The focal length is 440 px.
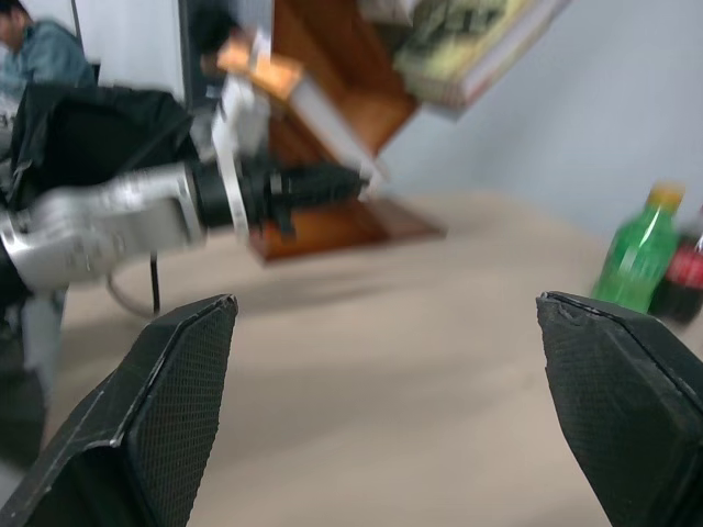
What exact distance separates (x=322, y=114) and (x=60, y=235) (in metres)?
0.259

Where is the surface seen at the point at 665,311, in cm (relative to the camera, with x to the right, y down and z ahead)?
(35.3, 5.4, 47.1)

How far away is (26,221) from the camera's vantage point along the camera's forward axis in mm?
304

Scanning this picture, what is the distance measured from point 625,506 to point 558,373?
1.10 inches

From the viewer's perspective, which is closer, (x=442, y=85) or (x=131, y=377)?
(x=131, y=377)

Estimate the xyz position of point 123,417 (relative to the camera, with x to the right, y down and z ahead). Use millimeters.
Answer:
(-31, 21, 59)

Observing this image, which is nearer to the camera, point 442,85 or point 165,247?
point 165,247

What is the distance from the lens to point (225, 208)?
349 mm

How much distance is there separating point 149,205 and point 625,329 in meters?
0.318

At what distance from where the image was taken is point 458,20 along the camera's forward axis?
491 mm

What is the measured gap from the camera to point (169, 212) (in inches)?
13.02

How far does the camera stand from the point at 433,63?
1.594 feet

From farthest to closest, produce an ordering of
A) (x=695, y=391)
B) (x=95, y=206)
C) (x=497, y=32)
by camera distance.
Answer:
(x=497, y=32) → (x=95, y=206) → (x=695, y=391)

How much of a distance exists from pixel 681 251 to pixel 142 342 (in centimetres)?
53.4

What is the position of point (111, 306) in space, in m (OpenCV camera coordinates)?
(-0.230, 0.043, 0.423)

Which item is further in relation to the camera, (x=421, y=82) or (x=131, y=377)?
(x=421, y=82)

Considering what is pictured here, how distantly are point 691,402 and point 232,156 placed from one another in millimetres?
345

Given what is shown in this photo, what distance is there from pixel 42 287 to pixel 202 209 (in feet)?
0.410

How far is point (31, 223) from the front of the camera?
0.988ft

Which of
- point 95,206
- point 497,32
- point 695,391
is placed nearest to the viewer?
point 695,391

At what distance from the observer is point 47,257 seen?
296mm

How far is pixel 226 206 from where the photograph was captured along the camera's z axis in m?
0.348

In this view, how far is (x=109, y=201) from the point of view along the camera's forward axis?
0.315 m
